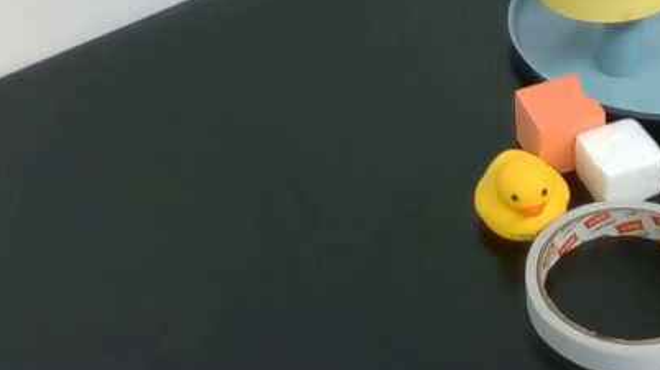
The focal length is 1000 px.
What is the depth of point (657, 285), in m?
0.475
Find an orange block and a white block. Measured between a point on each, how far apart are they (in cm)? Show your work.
Orange block: pixel (557, 112), depth ≈ 52.3 cm
White block: pixel (619, 155), depth ≈ 50.6 cm
Offset across the image ≈ 3.6 cm
Depth offset = 52.3 − 50.6 = 1.7 cm
Total distance = √(offset across the image² + depth offset²) = √(3.6² + 1.7²) = 4.0 cm
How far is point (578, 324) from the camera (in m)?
0.466
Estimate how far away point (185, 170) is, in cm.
57.9
